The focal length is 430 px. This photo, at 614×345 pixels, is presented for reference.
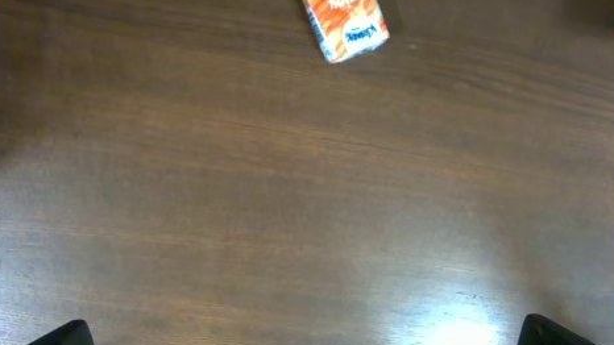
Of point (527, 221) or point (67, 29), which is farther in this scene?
point (527, 221)

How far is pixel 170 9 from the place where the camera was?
35.6 centimetres

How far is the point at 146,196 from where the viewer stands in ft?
1.199

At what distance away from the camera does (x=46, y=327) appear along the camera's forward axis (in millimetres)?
362

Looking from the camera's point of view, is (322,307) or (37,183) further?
(322,307)

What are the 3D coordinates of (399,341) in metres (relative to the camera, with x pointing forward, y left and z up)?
(0.412, -0.091, -0.166)

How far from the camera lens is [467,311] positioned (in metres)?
0.420

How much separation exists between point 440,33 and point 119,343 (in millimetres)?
400

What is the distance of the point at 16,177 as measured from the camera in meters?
0.349

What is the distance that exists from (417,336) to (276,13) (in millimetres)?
329

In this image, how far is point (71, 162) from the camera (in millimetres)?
354

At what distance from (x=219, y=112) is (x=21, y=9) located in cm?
17.0

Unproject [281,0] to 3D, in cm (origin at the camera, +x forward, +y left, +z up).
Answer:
(36.8, 2.2, 14.5)

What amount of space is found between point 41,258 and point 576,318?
1.711ft

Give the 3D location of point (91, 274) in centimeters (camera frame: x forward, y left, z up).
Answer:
(36.4, 18.5, -8.8)

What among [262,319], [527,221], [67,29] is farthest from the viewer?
[527,221]

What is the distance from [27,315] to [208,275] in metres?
0.156

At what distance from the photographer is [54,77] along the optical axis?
1.138 ft

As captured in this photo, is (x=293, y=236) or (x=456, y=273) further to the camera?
(x=456, y=273)

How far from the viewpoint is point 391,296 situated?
40.7cm

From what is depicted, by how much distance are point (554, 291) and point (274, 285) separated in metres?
0.289

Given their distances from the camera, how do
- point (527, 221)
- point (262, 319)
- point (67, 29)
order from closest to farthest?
point (67, 29), point (262, 319), point (527, 221)

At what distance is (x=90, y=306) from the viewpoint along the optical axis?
366 mm
